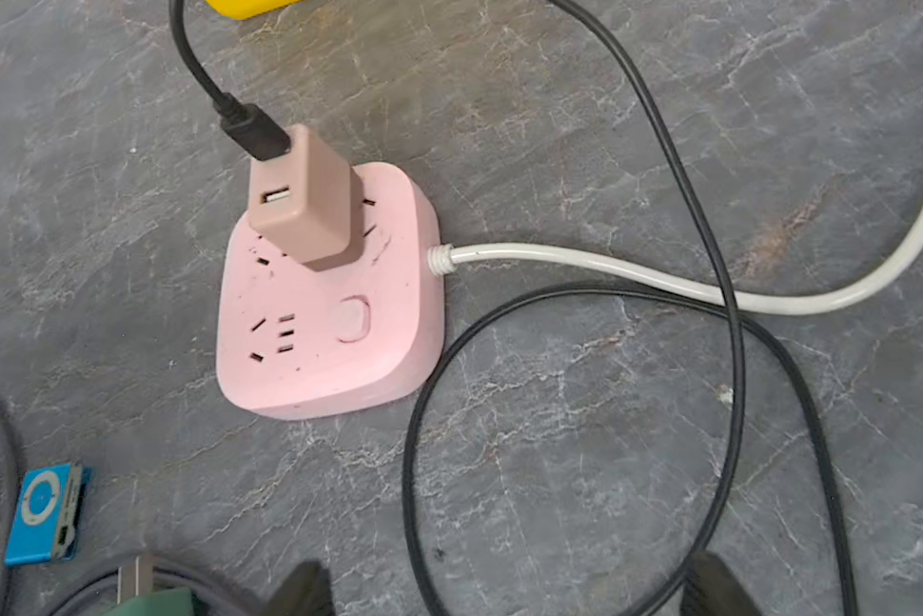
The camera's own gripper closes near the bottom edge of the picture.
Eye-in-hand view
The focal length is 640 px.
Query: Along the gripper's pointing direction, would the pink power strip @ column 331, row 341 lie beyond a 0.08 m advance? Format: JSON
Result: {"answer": true}
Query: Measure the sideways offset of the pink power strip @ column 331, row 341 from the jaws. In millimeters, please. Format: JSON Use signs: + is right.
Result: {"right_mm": -68}
